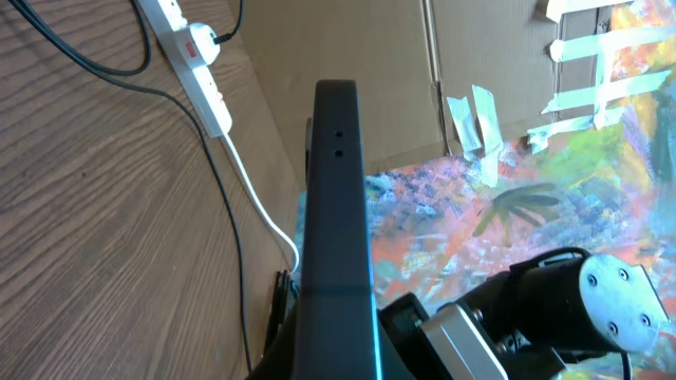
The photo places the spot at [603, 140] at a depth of 1.009 m.
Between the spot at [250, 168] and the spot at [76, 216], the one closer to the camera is the spot at [76, 216].
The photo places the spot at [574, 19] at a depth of 0.840 m.
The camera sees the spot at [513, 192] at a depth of 1.089 m.
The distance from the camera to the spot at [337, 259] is 0.075 m.
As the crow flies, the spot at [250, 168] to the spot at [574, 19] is 0.862 m.
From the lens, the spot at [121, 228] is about 0.300 m away.
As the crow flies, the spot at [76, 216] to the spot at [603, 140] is 1.250 m.
